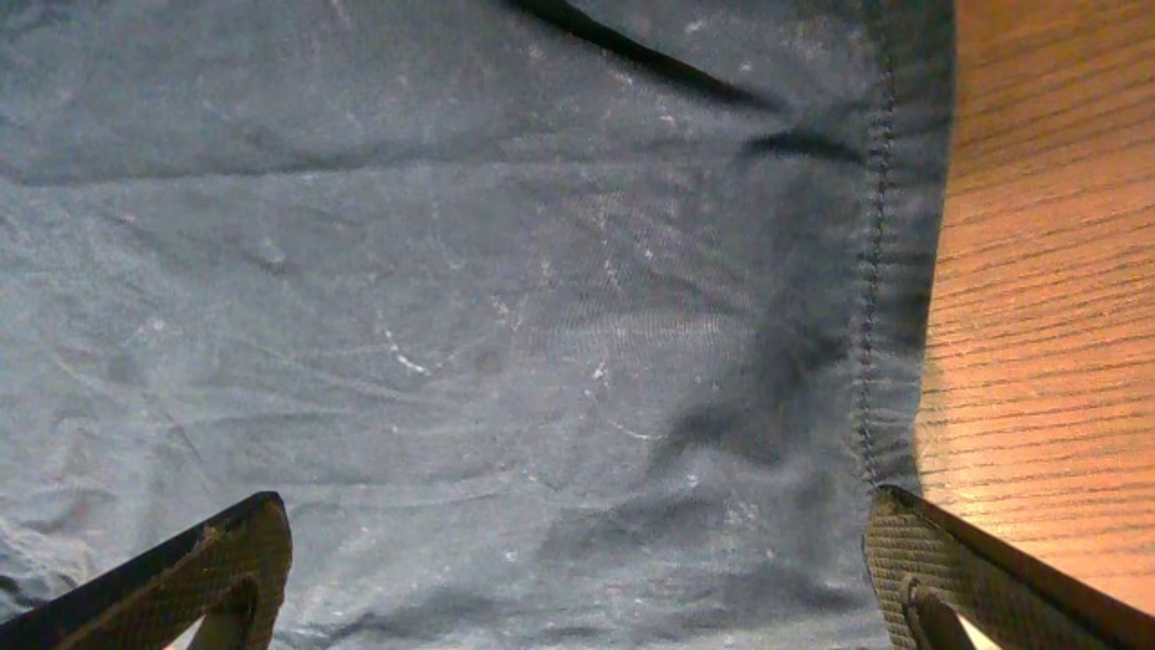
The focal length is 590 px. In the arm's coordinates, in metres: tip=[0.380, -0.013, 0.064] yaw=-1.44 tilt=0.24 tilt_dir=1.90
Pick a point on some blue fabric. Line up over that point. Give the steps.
Blue fabric: at (468, 309)
Spot straight below the gripper: (638, 324)
Offset right in the picture: about -0.051 m
Offset up in the picture: about -0.002 m
Picture right, in the arm's axes = (cos(yaw), sin(yaw)) = (cos(-1.44), sin(-1.44)) = (0.130, -0.991)
Picture up, in the arm's axes = (-sin(yaw), cos(yaw)) = (0.991, 0.130)
Move = offset right * picture right + offset up * picture up = -0.051 * (0.130, -0.991) + (-0.002) * (0.991, 0.130) = (-0.009, 0.050) m
New position = tip + move = (0.380, -0.013) + (-0.009, 0.050) = (0.371, 0.037) m
Distance to move = sqrt((-0.009)^2 + 0.050^2) = 0.051 m
Lined up already (within 0.02 m)? 0.051 >= 0.02, so no
